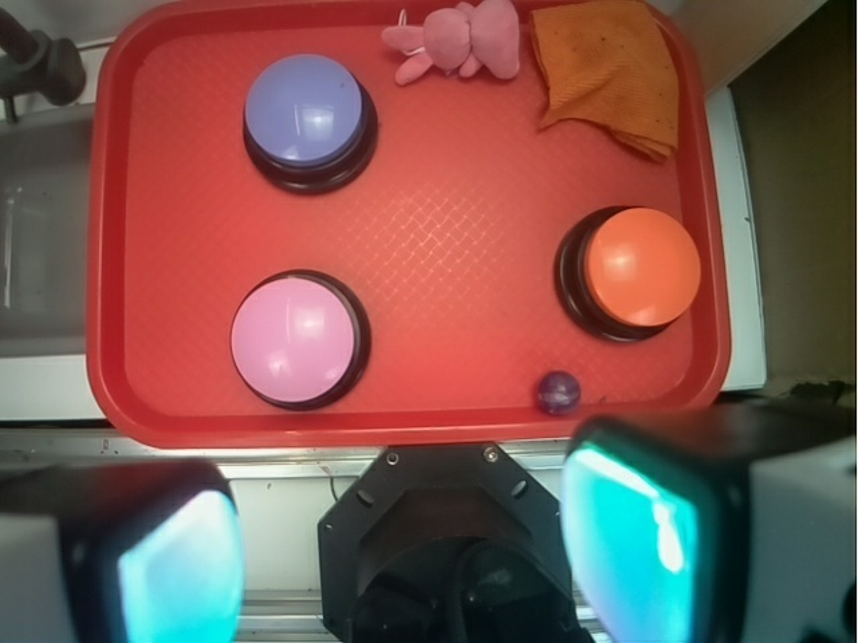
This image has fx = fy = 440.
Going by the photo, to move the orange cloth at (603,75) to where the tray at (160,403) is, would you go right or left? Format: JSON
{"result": "left"}
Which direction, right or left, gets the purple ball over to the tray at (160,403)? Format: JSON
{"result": "left"}
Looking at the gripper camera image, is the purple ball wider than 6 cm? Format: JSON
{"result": false}
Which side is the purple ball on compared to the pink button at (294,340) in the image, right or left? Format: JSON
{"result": "right"}
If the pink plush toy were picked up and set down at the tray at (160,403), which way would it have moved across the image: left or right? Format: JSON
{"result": "left"}
